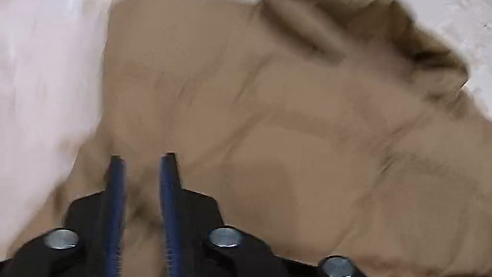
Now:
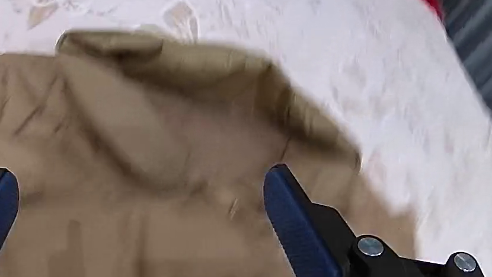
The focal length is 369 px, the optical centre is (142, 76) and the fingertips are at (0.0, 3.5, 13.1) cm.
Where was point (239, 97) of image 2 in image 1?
[376, 29]
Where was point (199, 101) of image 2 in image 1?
[351, 32]
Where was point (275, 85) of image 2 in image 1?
[401, 15]
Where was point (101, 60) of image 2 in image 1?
out of view
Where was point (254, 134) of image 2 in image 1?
[390, 57]
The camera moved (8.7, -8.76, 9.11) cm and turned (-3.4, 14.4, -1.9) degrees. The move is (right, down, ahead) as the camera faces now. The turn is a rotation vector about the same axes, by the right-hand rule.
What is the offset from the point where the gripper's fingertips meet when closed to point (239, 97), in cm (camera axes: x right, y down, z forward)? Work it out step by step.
Match in image 1: (376, 29)
Lens distortion: too large to triangulate
Estimated depth ≈ 31.0 cm
Right of the camera ≈ 8.3 cm
Down from the camera ≈ 1.8 cm
From the fingertips = (right, down, depth) − fingertips = (8.3, 1.8, 31.0) − (0.0, 3.5, 13.1) = (8.3, -1.7, 17.9) cm
If I closed now, would that point be between the fingertips? no
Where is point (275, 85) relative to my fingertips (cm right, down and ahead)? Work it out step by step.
Match in image 1: (401, 15)
Lens distortion: too large to triangulate
Estimated depth ≈ 29.1 cm
Right of the camera ≈ 11.0 cm
Down from the camera ≈ 0.7 cm
From the fingertips = (right, down, depth) − fingertips = (11.0, 0.7, 29.1) − (0.0, 3.5, 13.1) = (11.0, -2.8, 16.0) cm
If I closed now, would that point be between the fingertips? no
